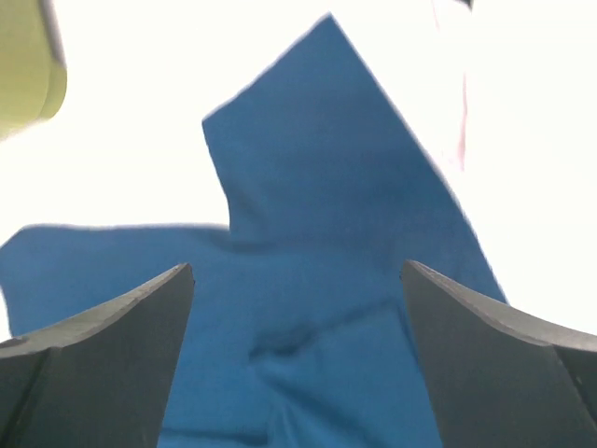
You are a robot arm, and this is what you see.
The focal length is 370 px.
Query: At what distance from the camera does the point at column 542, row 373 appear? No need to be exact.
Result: 7 cm.
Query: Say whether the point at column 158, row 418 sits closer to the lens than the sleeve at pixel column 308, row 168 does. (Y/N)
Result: Y.
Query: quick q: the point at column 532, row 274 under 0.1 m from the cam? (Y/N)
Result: N.
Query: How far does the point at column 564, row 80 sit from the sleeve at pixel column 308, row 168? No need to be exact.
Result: 20 cm.
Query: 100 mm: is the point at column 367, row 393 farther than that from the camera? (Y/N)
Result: Y.
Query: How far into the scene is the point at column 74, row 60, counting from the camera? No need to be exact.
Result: 42 cm.
